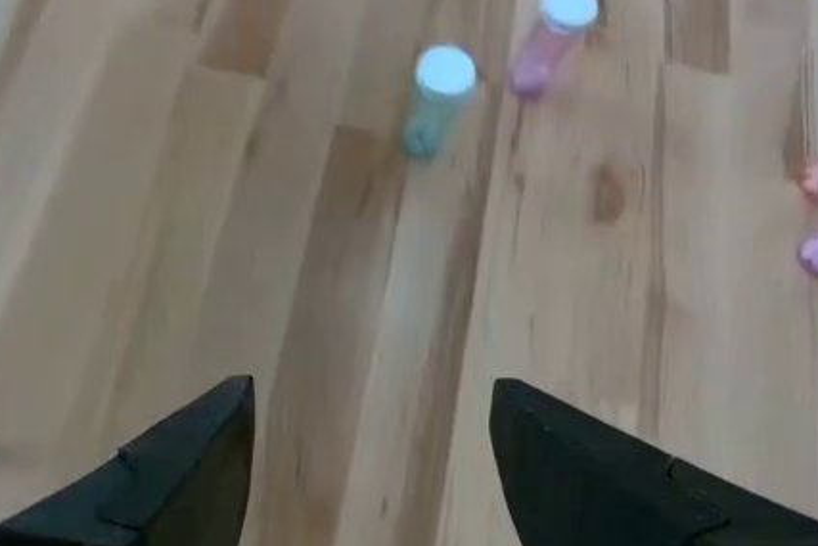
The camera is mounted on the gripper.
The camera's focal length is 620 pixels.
Question: Answer right or left: which side of the pale green white-capped bottle at column 445, row 73 is the gripper on in the image?
Answer: left

Question: Which vertical direction in the frame moves the gripper toward the pale green white-capped bottle at column 445, row 73?
Answer: up

